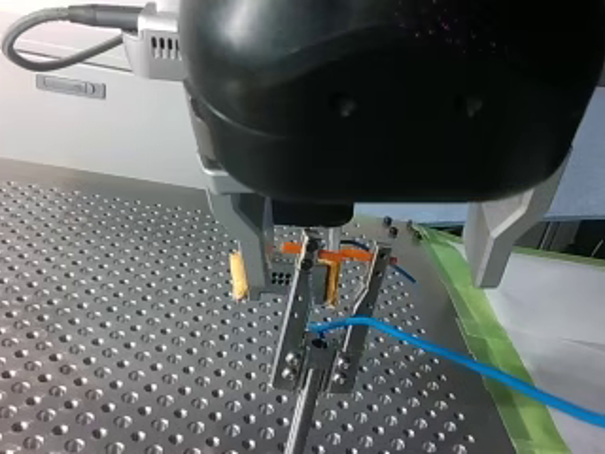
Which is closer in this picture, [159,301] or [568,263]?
[159,301]

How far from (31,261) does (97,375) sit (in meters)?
0.15

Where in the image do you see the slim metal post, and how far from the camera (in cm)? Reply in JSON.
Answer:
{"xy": [303, 417], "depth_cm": 22.3}

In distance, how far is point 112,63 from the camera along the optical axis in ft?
3.41

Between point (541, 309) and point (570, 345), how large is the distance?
0.184ft

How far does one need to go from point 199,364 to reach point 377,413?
0.12 m

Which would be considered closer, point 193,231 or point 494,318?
point 494,318

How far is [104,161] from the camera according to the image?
3.628 ft

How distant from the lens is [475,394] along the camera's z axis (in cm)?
40.3

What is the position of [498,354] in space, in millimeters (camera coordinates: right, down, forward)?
(159, 104, 457)

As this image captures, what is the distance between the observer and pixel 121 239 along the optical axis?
517 mm

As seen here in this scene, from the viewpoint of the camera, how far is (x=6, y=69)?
1030mm

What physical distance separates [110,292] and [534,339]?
356mm

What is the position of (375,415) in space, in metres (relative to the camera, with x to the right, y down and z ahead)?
(0.046, 0.120, 0.362)

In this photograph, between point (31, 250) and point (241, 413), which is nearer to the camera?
point (241, 413)

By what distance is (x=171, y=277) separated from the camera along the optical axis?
18.65 inches

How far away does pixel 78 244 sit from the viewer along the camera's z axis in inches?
19.49

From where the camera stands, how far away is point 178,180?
44.50 inches
